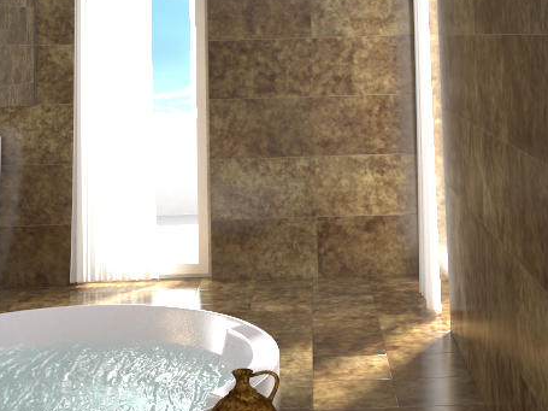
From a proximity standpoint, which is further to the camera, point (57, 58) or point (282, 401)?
point (57, 58)

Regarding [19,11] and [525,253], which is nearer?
[525,253]

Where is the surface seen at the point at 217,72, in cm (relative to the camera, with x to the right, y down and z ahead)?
(-35, -79, 640)

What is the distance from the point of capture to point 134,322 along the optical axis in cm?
519

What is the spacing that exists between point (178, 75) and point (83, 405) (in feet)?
60.7

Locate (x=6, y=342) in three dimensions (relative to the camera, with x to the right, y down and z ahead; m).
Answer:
(-1.21, 0.58, 5.11)

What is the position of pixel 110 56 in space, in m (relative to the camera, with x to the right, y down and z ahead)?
(-1.00, -0.89, 6.37)

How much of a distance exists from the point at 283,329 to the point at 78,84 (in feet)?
7.27

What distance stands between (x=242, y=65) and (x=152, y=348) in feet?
6.64

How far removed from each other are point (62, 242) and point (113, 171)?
1.69 ft

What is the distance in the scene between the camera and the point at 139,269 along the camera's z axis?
6.55 m

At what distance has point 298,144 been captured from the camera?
645 cm

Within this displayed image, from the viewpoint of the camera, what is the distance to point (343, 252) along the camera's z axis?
654 centimetres

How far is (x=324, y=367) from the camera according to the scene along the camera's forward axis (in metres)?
4.91

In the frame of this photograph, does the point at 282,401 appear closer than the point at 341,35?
Yes

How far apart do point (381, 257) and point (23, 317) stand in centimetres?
226

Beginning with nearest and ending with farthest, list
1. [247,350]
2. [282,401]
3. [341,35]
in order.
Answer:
[282,401], [247,350], [341,35]

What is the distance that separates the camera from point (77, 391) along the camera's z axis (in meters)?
4.48

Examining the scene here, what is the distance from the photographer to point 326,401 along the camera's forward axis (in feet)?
14.7

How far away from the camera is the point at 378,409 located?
4.37 metres

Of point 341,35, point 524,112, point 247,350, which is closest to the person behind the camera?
point 524,112

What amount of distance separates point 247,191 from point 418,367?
199 centimetres

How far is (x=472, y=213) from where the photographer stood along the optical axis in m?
4.36
